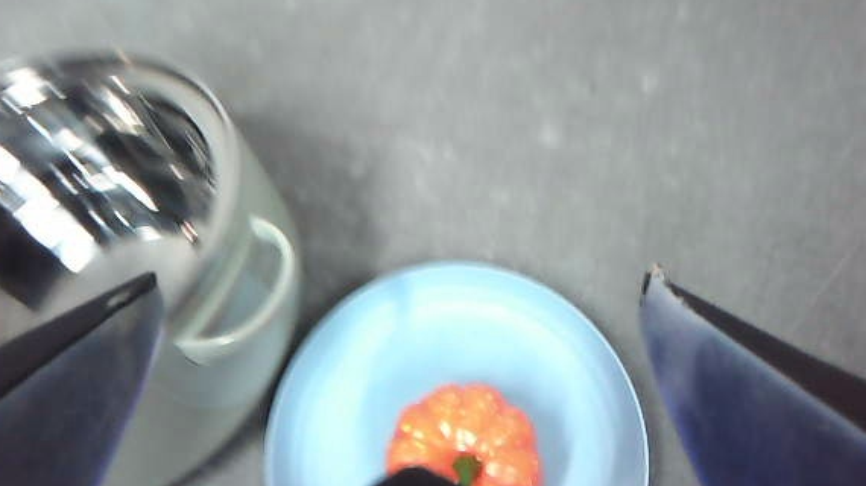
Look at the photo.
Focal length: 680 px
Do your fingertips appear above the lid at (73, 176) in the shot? No.
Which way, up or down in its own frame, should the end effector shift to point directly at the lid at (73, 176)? down
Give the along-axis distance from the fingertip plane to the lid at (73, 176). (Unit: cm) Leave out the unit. 30.0
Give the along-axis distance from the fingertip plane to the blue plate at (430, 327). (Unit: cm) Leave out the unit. 24.0
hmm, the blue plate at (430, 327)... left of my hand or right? right
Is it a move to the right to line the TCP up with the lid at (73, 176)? No.
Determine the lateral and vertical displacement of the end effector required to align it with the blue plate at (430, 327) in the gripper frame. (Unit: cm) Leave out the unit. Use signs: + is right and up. (1.7, -17.7)
